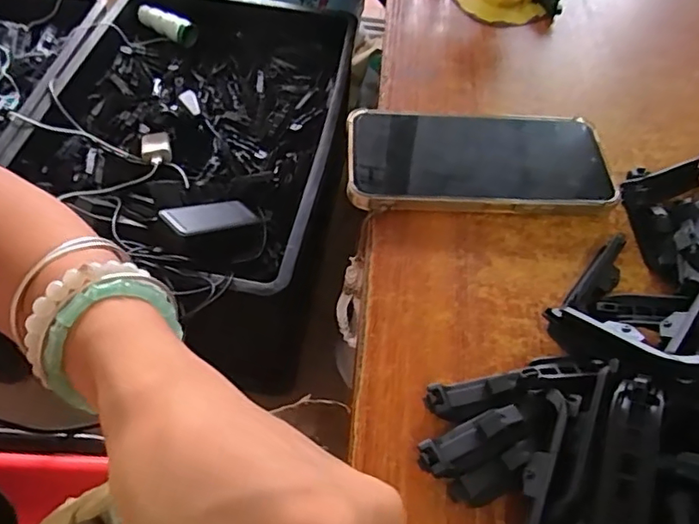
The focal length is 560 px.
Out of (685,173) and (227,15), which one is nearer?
(685,173)

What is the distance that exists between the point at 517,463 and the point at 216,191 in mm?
604

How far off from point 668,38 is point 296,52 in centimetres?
64.0

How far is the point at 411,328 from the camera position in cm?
30.0

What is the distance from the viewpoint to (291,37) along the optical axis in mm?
978

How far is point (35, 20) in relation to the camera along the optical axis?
0.96 metres

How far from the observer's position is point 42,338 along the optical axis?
213 mm

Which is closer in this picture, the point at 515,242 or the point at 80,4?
the point at 515,242

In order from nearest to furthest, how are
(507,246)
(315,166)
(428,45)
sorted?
(507,246) → (428,45) → (315,166)

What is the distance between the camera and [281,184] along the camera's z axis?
0.81m

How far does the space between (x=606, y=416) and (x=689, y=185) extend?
0.21 meters

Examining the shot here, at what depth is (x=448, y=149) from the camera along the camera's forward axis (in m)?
0.36

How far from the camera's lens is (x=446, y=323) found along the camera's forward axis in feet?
1.00

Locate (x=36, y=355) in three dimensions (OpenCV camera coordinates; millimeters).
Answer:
(-122, 36, 217)

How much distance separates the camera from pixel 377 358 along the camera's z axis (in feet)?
0.94

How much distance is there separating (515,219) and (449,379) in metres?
0.12

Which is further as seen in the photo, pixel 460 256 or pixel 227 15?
pixel 227 15

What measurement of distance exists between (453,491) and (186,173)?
25.89 inches

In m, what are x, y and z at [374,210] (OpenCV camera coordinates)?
(0.015, -0.031, 0.342)

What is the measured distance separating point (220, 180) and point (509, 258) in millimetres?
557

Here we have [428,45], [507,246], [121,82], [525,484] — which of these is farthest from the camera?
[121,82]

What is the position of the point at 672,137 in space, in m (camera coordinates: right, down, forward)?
(0.237, -0.091, 0.409)

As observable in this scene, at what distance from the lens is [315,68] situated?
0.96 m
